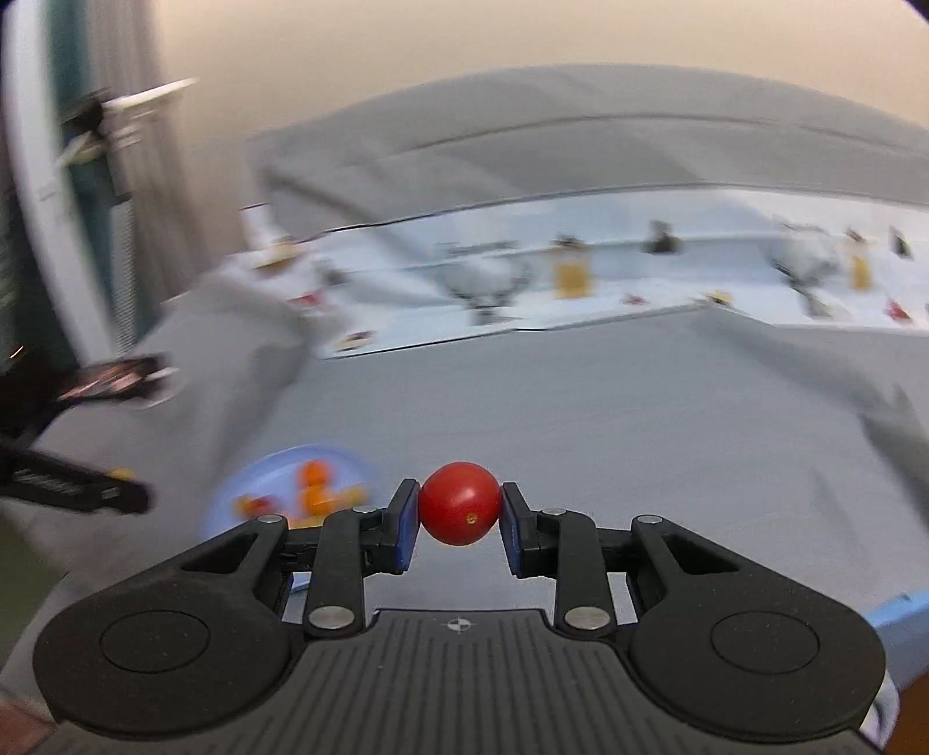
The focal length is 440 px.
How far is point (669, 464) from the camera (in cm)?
41.6
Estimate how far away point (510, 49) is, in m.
0.685
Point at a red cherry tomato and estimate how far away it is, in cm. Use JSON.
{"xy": [459, 499], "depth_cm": 12.8}
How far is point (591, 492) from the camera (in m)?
0.409
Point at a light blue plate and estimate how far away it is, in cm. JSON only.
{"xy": [272, 475], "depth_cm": 46.9}
